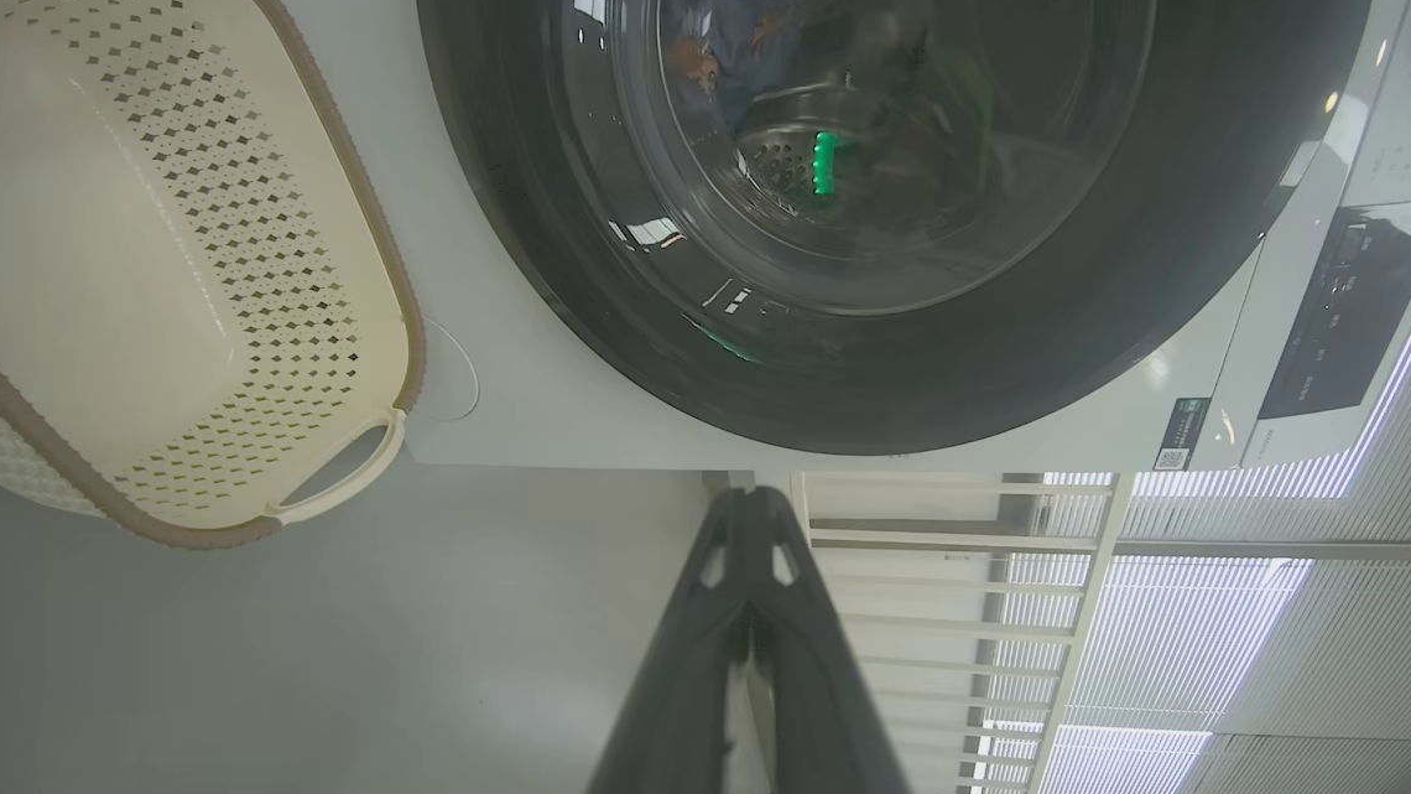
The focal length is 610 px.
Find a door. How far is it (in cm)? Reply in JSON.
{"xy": [1212, 213], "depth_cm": 30.5}
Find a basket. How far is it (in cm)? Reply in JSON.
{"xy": [198, 275], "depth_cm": 40.6}
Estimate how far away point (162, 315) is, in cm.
38.4
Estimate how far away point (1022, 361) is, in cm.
36.8
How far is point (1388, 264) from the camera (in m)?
0.33
